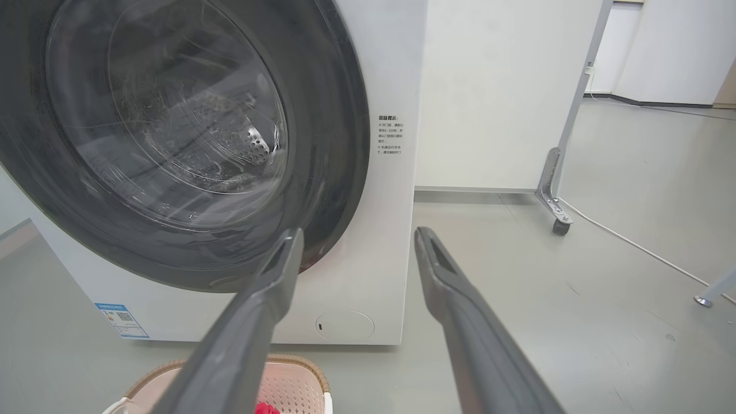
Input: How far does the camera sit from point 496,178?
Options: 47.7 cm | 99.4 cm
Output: 99.4 cm
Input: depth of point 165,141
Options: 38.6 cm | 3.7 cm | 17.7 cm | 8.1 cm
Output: 38.6 cm
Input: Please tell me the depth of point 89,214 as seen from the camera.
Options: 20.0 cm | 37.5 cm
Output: 37.5 cm
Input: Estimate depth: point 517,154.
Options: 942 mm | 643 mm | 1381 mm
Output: 942 mm
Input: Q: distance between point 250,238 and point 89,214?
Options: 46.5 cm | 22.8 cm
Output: 22.8 cm
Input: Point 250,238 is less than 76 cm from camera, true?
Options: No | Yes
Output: Yes
